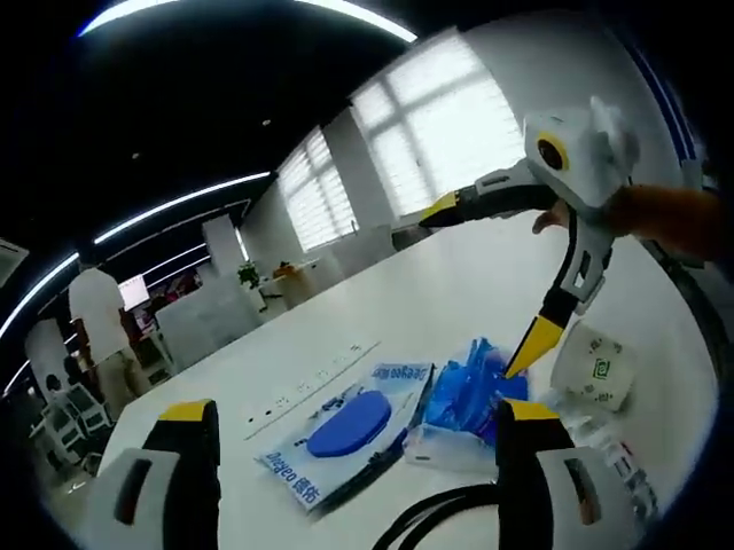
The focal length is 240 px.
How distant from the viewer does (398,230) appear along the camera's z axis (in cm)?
223.9

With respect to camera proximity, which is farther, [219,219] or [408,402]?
[219,219]

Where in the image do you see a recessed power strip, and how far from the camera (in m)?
[309,384], 0.376 m

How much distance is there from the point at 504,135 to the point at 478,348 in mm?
2198

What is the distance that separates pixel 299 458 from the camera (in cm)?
19.9

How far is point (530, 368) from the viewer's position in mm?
222

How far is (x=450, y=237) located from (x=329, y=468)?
1246 mm

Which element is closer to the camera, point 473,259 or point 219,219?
point 473,259

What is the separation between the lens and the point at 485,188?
0.572ft

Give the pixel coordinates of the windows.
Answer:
(436, 138)

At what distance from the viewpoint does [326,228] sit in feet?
12.611

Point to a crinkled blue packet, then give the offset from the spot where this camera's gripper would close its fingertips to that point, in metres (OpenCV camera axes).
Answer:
(466, 391), offset (0.084, 0.029, 0.044)

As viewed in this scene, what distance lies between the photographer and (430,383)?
0.252 meters

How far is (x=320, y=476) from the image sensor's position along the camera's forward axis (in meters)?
0.170

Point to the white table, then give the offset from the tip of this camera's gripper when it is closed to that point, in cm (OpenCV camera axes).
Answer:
[460, 288], offset (22.9, -5.8, 40.8)

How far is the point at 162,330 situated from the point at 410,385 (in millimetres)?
1054

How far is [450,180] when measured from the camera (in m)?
2.086

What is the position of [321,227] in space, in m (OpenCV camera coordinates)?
(-0.692, -1.070, 3.910)

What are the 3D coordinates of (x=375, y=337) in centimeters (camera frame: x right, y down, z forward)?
(2.4, 8.8, 45.7)

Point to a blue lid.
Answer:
(345,430)

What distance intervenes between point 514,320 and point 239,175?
459.1 centimetres

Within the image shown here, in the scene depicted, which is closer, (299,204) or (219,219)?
(299,204)
